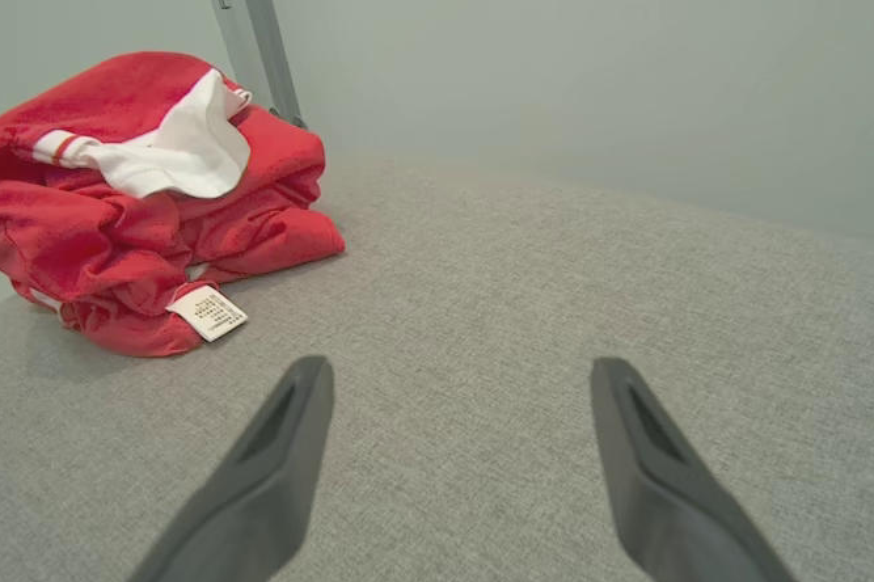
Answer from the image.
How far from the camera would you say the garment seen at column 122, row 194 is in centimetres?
32.2 cm.

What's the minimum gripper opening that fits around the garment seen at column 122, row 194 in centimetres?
17.5 cm.

